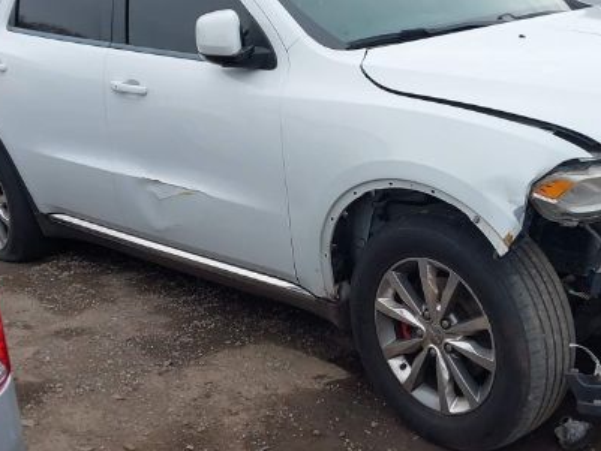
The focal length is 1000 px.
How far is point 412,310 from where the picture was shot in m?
3.31

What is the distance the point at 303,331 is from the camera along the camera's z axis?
4377 mm

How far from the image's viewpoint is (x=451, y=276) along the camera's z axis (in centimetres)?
313

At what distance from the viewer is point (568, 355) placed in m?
3.02

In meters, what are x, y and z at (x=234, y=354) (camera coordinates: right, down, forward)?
(-0.27, 0.53, 4.22)

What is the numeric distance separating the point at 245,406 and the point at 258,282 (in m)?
0.47

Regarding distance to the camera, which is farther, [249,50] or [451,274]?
[249,50]

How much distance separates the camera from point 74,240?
561 centimetres

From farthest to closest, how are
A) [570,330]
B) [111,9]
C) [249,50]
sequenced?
[111,9], [249,50], [570,330]

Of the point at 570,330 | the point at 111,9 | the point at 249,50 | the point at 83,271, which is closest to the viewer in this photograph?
the point at 570,330

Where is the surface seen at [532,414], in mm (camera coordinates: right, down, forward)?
(712, 579, 3064)

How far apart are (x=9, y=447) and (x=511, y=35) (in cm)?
253

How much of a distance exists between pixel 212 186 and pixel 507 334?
1.44 m

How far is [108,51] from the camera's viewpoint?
4404 millimetres

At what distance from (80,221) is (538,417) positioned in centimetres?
254

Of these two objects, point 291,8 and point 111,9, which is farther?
point 111,9

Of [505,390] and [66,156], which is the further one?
[66,156]

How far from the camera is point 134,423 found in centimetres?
377

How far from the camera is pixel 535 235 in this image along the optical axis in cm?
314

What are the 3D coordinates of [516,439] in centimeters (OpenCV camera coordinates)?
(68, 67, 315)

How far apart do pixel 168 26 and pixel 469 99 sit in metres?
1.59

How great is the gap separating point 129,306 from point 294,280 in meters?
1.32

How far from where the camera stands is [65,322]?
185 inches
